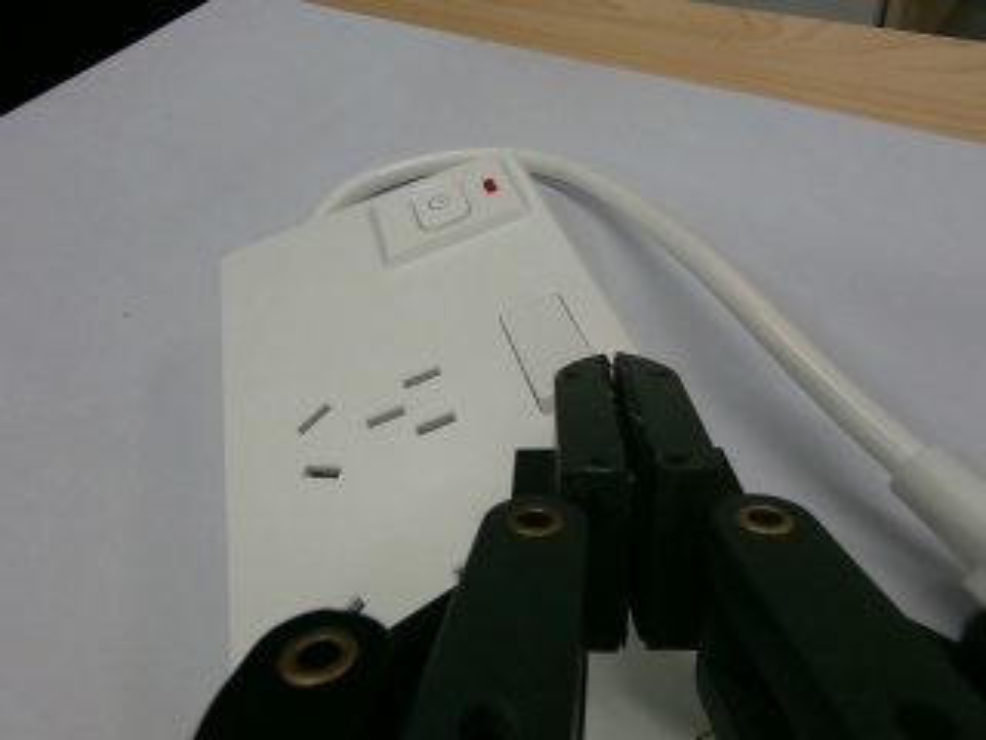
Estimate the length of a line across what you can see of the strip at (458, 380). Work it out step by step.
True size: about 8.3 cm
Edges: (225, 469), (617, 321)
Size in pixels = sqrt((617 - 225)^2 + (469 - 321)^2) = 419 px
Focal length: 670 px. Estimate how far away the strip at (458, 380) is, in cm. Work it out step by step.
Distance = focal length * true size / size in pixels = 670 * 8.3 / 419 = 13.3 cm
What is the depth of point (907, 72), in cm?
25.2
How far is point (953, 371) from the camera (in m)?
0.144
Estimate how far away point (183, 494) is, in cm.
16.2
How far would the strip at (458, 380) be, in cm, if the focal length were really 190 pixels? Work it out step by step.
Distance = focal length * true size / size in pixels = 190 * 8.3 / 419 = 3.8 cm
